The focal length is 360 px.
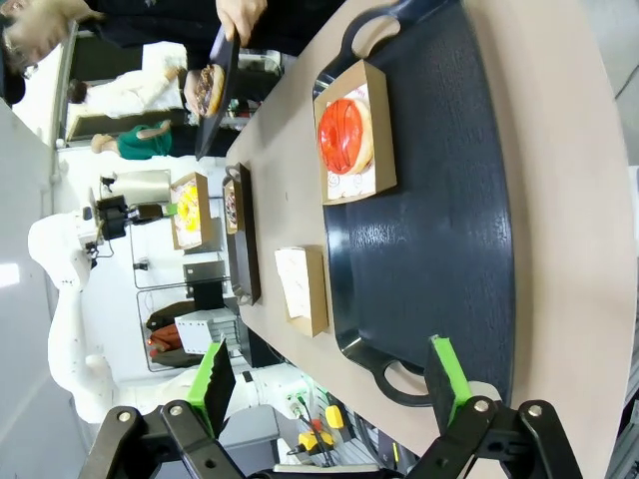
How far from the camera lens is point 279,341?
0.832m

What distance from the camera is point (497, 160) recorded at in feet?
0.828

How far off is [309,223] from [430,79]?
13.56 inches

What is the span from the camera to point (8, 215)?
2.395m

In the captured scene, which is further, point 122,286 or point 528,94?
point 122,286

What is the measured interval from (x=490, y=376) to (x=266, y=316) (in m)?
0.708

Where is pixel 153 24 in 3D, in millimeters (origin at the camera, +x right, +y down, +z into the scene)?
(-332, -445, 568)

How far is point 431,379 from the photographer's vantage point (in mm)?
126

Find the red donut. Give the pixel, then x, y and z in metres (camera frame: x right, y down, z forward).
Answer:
(343, 134), at (0.026, -0.129, 0.395)

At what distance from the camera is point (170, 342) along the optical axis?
385.3 centimetres

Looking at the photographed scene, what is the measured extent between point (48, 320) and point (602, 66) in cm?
448.3

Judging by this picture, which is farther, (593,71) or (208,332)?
(208,332)

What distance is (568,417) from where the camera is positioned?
0.205m

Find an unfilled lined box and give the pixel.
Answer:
[303, 290]

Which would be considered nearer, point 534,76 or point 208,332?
point 534,76

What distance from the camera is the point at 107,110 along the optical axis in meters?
2.011

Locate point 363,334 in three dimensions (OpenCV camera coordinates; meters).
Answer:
(0.057, 0.114, 0.465)

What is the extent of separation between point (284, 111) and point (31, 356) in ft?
11.651

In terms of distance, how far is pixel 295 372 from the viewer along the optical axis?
3.559 feet
